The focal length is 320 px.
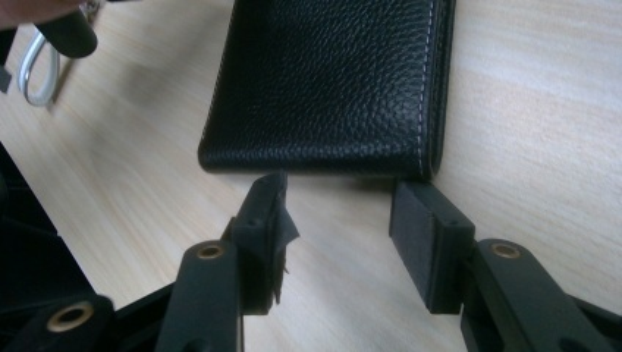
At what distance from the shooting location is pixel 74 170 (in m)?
0.235

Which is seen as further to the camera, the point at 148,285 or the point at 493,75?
the point at 148,285

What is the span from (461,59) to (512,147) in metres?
0.036

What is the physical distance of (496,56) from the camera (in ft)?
0.336

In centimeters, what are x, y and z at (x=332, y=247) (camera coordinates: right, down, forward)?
(0.8, 2.7, 12.0)

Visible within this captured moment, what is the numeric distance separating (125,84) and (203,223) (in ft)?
0.423

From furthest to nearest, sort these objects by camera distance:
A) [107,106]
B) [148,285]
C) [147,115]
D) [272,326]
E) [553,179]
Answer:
[107,106] → [147,115] → [148,285] → [272,326] → [553,179]

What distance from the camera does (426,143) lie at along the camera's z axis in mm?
92

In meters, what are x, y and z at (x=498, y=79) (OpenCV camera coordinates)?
(0.060, -0.031, 0.101)

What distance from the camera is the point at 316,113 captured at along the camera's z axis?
0.119 metres

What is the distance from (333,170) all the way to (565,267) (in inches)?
2.82

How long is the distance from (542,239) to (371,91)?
67 millimetres

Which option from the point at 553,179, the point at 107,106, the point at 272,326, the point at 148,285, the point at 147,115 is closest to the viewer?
the point at 553,179

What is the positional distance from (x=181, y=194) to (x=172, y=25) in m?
0.111

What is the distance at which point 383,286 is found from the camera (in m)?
0.108

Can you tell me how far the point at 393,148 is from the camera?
0.094 m

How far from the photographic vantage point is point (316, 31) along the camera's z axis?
0.126 m

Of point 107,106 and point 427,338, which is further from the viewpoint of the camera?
point 107,106

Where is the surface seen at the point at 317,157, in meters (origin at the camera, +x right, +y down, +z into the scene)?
(0.003, -0.007, 0.115)

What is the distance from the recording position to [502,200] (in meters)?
0.095

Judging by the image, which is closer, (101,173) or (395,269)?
(395,269)

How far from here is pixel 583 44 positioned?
0.091m

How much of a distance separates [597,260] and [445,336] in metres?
0.045
